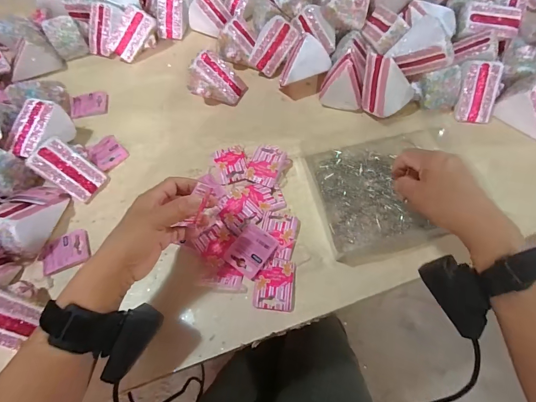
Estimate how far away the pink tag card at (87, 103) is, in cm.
54.0
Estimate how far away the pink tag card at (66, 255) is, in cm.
41.3
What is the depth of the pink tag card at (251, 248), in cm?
40.3
